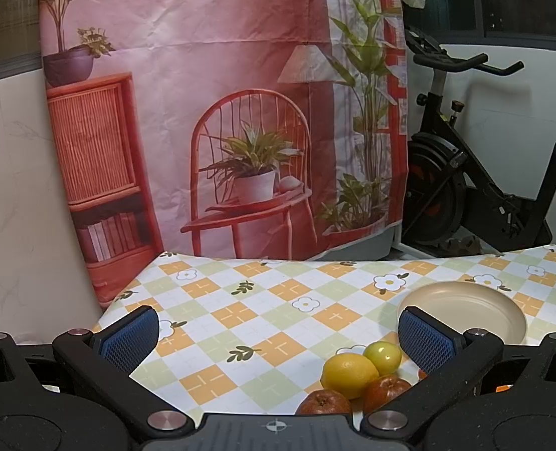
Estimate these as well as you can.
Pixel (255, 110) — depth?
~102.7 centimetres
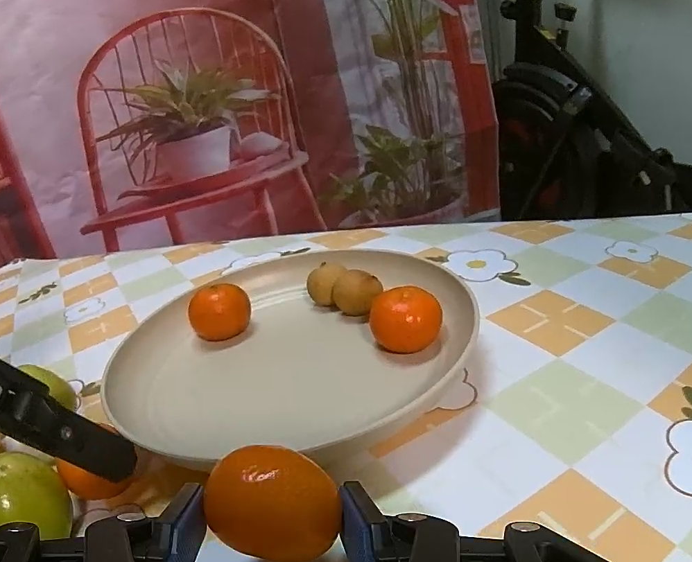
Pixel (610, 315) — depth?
~27.1 centimetres
